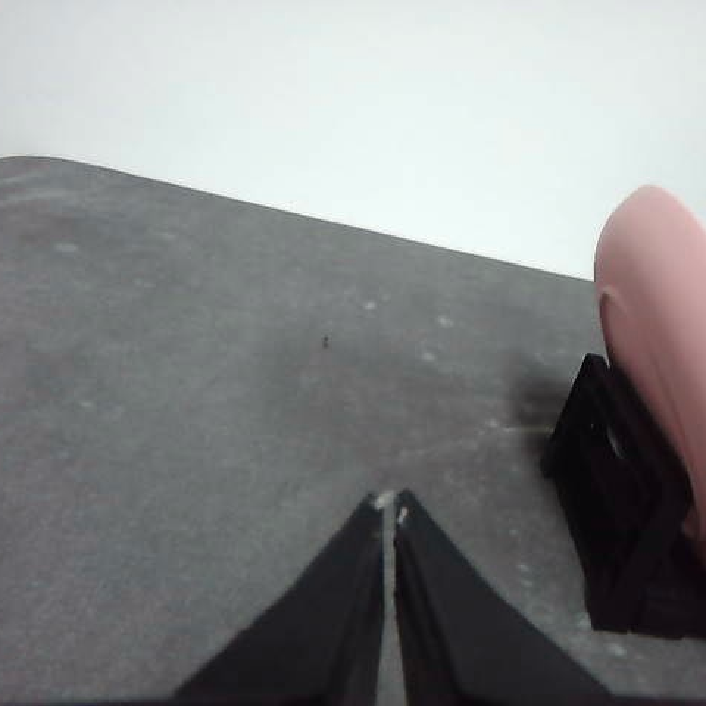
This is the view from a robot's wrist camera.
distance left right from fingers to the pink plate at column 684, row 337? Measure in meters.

right 0.107

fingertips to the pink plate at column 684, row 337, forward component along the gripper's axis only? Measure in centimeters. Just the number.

12.9

